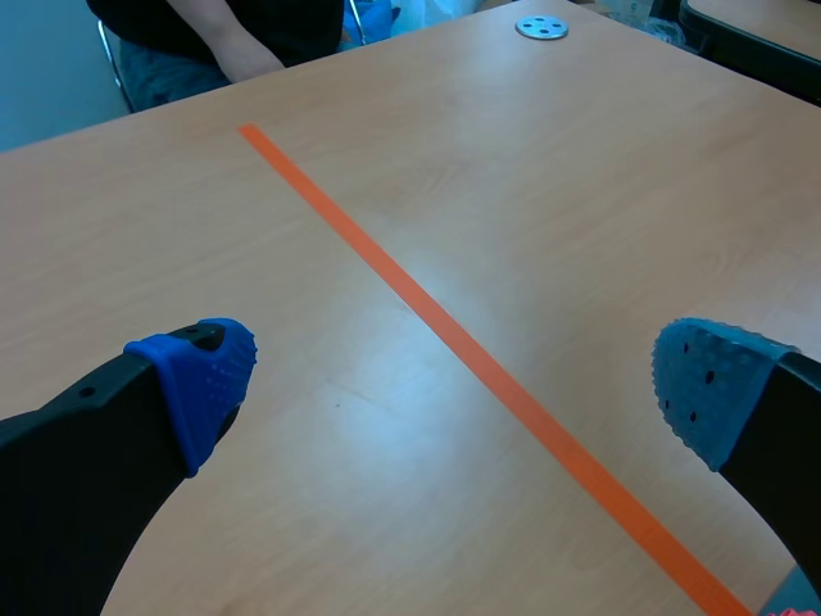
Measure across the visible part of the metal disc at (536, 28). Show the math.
Physical size ~ 7.2 cm
Endpoints: (516, 28), (567, 28)
Apparent size = 567 - 516 = 51 px
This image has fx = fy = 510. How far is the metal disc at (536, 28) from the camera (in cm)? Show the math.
Depth = focal length * physical size / apparent size = 510 * 7.2 / 51 = 72.0 cm
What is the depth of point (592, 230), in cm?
44.4
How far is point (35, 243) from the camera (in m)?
0.413
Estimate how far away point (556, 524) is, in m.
0.290
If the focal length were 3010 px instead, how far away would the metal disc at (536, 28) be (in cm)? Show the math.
Depth = focal length * physical size / apparent size = 3010 * 7.2 / 51 = 424.9 cm
